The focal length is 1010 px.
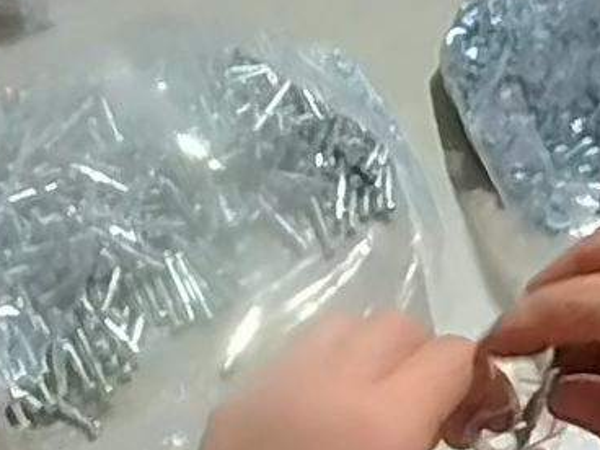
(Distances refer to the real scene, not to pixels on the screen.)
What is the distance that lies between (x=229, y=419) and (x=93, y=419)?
0.094m

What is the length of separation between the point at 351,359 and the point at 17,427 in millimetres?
146

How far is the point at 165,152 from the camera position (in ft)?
1.499

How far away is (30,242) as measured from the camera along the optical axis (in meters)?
0.415

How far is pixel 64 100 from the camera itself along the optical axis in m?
0.458

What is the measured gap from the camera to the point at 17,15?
1.821 feet

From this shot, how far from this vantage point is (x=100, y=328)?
414 mm

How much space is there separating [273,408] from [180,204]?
6.44 inches

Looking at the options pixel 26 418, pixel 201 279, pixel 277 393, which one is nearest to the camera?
pixel 277 393

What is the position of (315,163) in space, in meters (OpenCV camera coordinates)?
(0.007, -0.028, 0.467)

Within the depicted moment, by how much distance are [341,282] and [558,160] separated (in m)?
0.121

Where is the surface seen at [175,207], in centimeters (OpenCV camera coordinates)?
(-5.4, -0.8, 45.4)

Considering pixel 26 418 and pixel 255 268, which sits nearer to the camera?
pixel 26 418

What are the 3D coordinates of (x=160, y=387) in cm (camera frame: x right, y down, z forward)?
(-5.4, 6.4, 40.9)

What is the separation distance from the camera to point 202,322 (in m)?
0.429

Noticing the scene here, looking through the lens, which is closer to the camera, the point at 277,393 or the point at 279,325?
the point at 277,393

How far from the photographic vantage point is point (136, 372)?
1.357 ft

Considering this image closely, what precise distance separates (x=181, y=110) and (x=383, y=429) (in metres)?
0.217

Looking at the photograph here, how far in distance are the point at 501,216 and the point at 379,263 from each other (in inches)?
2.49

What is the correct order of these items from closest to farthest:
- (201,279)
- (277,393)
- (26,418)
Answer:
(277,393)
(26,418)
(201,279)

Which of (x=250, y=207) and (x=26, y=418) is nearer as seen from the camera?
(x=26, y=418)

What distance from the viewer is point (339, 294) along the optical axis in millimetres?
437

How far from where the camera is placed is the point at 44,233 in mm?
418
